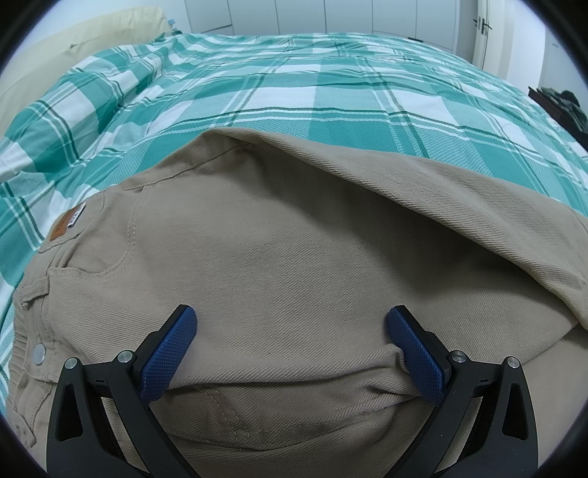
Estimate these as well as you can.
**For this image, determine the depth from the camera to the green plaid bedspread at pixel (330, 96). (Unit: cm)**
22

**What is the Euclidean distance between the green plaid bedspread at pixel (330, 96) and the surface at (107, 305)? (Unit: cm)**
28

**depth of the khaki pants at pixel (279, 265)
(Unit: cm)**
11

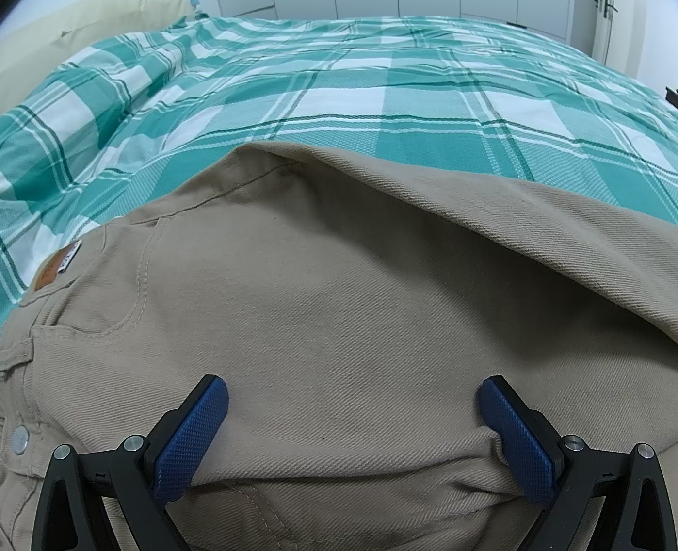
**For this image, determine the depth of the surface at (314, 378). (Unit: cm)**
10

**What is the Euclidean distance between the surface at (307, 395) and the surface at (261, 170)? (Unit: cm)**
13

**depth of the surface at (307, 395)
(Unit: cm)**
10

